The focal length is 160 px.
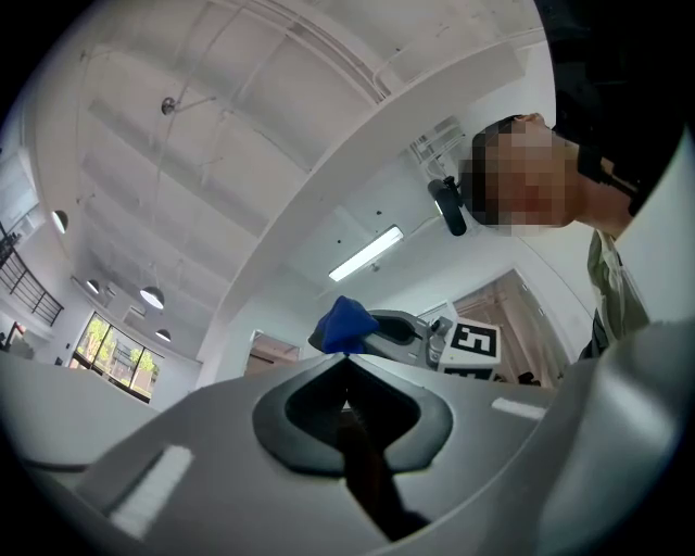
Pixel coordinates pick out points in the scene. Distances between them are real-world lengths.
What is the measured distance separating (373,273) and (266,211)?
2.303 meters

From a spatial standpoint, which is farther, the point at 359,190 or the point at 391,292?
the point at 391,292

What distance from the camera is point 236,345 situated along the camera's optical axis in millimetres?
2099

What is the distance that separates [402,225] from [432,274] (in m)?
0.949

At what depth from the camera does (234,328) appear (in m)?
2.206

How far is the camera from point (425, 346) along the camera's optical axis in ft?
0.653

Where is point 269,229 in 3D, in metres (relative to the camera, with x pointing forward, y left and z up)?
(0.937, 0.481, 0.290)

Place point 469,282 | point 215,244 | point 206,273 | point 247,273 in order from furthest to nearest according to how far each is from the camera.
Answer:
point 206,273 → point 215,244 → point 469,282 → point 247,273

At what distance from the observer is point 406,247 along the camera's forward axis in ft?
10.038

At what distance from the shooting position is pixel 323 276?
11.429 feet

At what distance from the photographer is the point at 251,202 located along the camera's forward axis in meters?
2.209

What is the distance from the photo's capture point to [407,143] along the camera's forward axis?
2.050ft

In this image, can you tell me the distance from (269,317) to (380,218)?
2.593 meters

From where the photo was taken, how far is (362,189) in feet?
7.147

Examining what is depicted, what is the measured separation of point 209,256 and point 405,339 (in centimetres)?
385.6

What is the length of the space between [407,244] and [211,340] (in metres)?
4.153

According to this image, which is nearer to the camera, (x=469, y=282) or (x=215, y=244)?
(x=469, y=282)

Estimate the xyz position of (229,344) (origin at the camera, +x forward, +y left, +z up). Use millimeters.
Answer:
(2036, 1761, -1023)

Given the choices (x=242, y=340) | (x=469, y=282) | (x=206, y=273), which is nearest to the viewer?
(x=469, y=282)

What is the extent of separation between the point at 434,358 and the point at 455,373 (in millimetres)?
35

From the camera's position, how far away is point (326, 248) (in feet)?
9.626

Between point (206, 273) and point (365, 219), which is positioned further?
point (206, 273)

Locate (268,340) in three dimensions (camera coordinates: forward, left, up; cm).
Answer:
(271.9, 144.3, -117.3)
